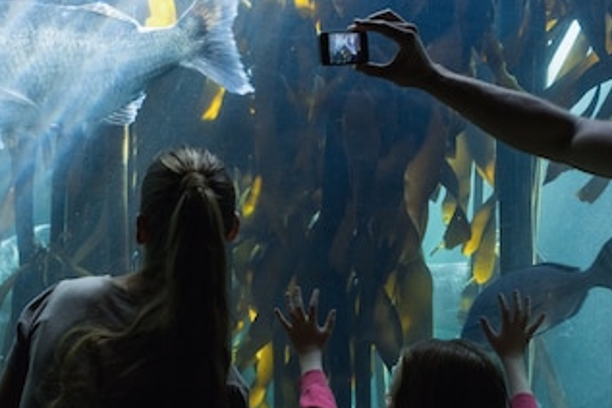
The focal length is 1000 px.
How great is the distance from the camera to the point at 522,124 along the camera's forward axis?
2192mm

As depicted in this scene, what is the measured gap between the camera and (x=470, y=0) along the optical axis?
4215 millimetres

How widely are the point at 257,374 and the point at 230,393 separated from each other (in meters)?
2.48

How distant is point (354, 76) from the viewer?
13.4ft

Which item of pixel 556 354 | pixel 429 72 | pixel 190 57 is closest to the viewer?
pixel 429 72

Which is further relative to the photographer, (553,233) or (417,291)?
(553,233)

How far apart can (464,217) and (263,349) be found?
3.41 ft

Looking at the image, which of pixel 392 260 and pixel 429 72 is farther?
pixel 392 260

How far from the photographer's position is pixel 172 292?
1623mm

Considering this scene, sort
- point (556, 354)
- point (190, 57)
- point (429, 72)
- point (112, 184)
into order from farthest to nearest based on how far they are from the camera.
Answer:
point (556, 354), point (112, 184), point (190, 57), point (429, 72)

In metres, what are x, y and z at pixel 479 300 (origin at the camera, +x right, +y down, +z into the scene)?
(0.65, 0.36, 3.69)

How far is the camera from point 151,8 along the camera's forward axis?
4086mm

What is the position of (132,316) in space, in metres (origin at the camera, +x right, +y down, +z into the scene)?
(-0.29, 0.19, 1.65)

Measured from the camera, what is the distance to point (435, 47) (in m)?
4.21

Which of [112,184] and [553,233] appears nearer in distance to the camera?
[112,184]

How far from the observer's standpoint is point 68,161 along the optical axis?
400 cm

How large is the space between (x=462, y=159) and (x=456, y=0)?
0.71 metres

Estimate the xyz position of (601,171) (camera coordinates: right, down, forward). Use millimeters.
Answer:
(644, -71, 2163)

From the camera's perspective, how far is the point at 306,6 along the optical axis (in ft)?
13.8

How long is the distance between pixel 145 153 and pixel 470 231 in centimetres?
145

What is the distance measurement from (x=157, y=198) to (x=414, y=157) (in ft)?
8.21

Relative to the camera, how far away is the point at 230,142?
4.20 metres

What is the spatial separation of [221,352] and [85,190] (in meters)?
2.56
